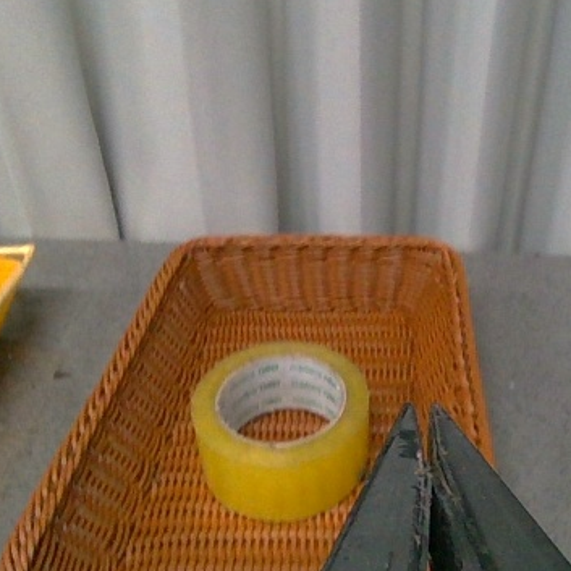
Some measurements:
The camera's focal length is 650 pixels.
Question: check: width of the tape < 3 inches?
Answer: No

Question: What's the camera depth reading for the basket located at [122, 554], in inches?
Answer: ~14.5 inches

